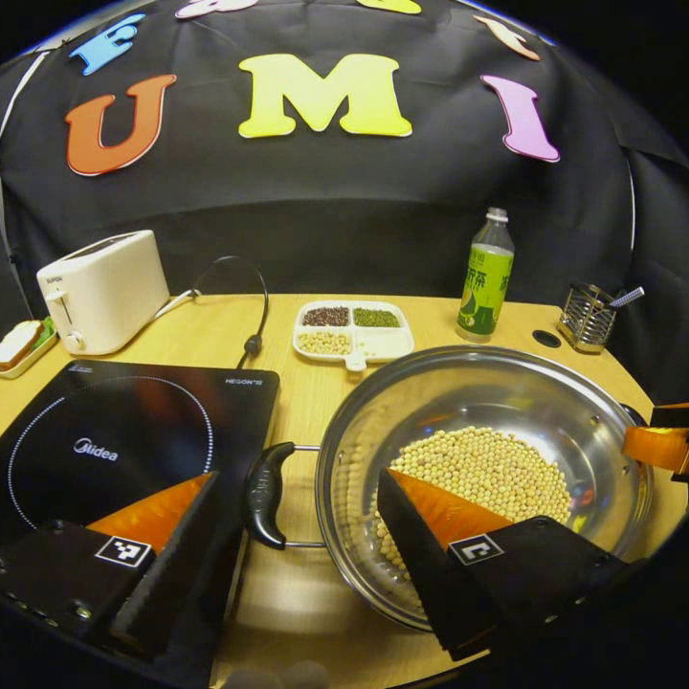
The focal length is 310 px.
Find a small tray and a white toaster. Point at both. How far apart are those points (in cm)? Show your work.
Small tray: at (378, 343), depth ≈ 35.3 cm
White toaster: at (101, 283), depth ≈ 33.1 cm
Difference across the image ≈ 36.6 cm
Depth difference = 35.3 − 33.1 = 2.2 cm
Straight-line distance = √(difference across the image² + depth difference²) = √(36.6² + 2.2²) = 36.7 cm
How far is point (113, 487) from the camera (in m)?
0.151
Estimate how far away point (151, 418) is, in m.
0.212
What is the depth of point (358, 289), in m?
0.609
